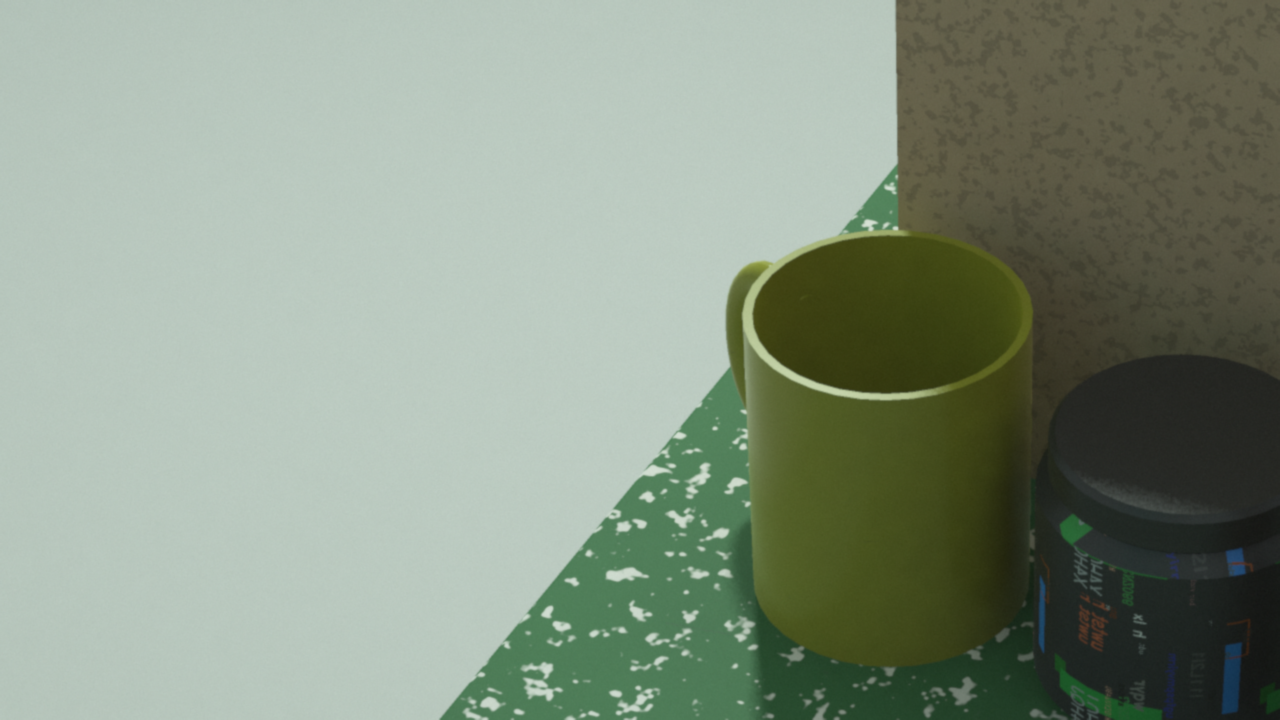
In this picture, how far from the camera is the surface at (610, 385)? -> approx. 2.56m
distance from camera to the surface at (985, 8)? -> approx. 1.19m
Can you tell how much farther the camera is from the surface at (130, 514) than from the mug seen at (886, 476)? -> approx. 1.30m
